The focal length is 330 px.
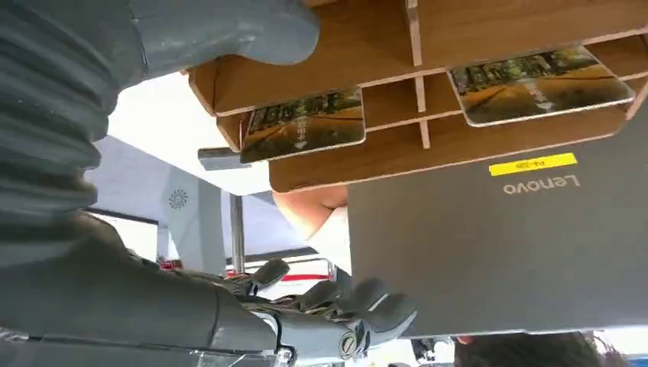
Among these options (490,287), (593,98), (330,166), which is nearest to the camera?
(593,98)

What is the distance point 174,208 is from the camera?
1300 millimetres

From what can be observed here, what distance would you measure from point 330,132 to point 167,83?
0.805ft

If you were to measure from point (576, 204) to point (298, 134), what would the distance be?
0.264 meters

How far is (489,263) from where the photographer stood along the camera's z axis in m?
0.274

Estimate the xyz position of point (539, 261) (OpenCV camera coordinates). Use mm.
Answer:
(173, 61, 263)

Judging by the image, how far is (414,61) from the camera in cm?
14.8

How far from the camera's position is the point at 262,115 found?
160 mm

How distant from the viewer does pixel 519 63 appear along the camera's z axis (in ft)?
0.464

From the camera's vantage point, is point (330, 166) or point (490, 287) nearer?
point (330, 166)

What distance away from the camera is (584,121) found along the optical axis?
168mm

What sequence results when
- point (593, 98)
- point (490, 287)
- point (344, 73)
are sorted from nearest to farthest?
1. point (593, 98)
2. point (344, 73)
3. point (490, 287)

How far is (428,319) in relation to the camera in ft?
0.871

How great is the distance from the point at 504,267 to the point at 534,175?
9.5 centimetres

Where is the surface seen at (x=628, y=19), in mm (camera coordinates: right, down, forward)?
(124, -68, 134)

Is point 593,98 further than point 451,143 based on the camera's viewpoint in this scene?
No

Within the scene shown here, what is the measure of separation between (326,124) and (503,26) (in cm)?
9.1

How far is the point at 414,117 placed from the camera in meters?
0.166

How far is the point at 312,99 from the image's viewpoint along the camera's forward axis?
0.158 meters

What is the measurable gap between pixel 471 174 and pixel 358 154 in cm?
17.4

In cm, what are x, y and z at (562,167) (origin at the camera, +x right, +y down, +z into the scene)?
(21.7, -1.7, 29.9)

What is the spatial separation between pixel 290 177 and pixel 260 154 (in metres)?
0.066

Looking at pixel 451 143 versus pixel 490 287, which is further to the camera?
pixel 490 287
